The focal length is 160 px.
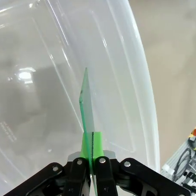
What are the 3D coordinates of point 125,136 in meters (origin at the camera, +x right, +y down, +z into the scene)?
(0.040, 0.057, 0.221)

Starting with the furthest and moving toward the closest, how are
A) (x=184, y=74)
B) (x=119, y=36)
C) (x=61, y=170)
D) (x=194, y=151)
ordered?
(x=194, y=151) → (x=184, y=74) → (x=119, y=36) → (x=61, y=170)

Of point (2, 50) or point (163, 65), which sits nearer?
point (2, 50)

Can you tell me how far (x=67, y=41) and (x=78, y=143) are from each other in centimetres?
15.0

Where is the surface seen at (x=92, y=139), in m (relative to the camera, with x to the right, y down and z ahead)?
(-0.005, 0.034, 0.126)

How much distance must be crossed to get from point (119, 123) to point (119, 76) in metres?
0.077

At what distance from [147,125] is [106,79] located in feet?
0.245

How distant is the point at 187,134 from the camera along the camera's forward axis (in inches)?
17.82

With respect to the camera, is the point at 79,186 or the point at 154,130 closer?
the point at 79,186

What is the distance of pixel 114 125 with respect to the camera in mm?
232

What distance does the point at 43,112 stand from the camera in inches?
7.57

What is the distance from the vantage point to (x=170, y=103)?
0.347 m

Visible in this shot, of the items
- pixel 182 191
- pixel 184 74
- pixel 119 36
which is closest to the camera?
pixel 182 191

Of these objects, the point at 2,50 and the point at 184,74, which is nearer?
the point at 2,50

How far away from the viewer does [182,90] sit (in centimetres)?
36.8

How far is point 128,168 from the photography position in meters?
0.094

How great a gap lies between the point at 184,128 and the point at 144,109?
349 mm

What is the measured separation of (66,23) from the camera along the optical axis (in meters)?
0.184

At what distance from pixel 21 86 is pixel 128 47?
5.06 inches

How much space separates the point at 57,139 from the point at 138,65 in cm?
14.9

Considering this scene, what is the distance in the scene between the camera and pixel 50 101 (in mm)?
195

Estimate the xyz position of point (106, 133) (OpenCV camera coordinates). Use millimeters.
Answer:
(15, 58, 252)

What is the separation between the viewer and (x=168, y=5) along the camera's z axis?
0.283 metres
